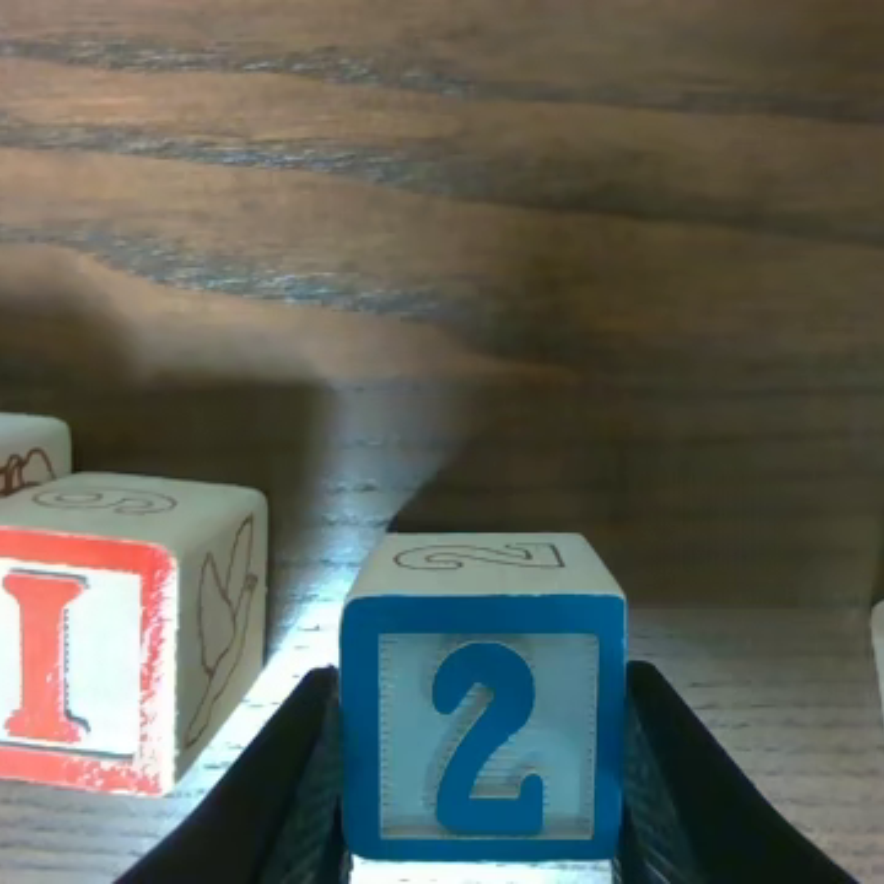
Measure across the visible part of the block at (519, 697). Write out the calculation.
True size ≈ 2.8 cm
Edge pixels: (342, 697), (622, 697)
Apparent size = 622 - 342 = 280 px
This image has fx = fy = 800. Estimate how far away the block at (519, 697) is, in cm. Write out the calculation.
Depth = focal length × true size / apparent size = 800 × 2.8 / 280 = 8.0 cm
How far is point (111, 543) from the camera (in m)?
0.085
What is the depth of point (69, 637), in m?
0.086
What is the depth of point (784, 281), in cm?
10.4
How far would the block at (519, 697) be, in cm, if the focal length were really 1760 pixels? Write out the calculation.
Depth = focal length × true size / apparent size = 1760 × 2.8 / 280 = 17.6 cm
